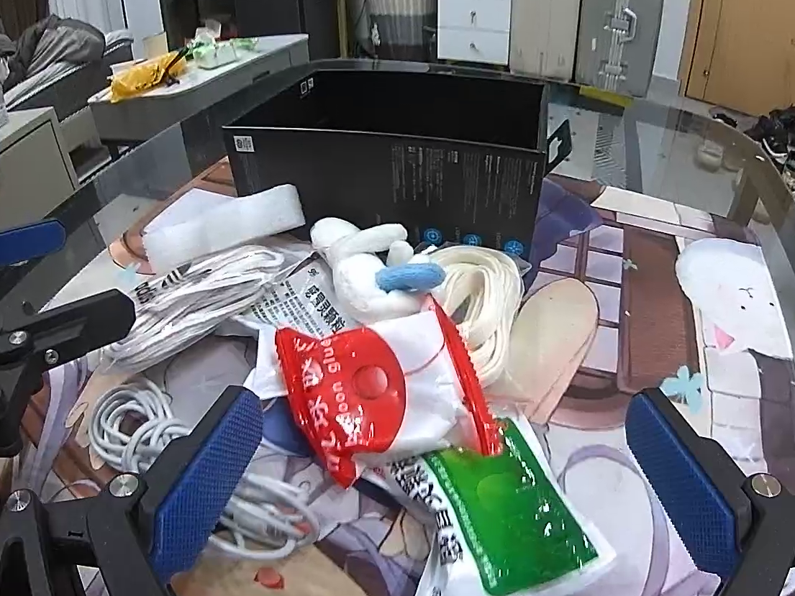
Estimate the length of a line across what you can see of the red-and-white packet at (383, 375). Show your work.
Actual size ≈ 4.6 cm
Edge pixels: (373, 324), (401, 458)
Apparent size = √((401 − 373)² + (458 − 324)²) = 137 px
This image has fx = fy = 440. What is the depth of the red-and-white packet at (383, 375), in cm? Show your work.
Depth = focal length × actual size / apparent size = 440 × 4.6 / 137 = 14.8 cm
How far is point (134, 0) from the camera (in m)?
2.156
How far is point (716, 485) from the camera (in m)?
0.063
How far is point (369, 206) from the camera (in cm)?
22.6
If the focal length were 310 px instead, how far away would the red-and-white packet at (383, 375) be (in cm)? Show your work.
Depth = focal length × actual size / apparent size = 310 × 4.6 / 137 = 10.4 cm
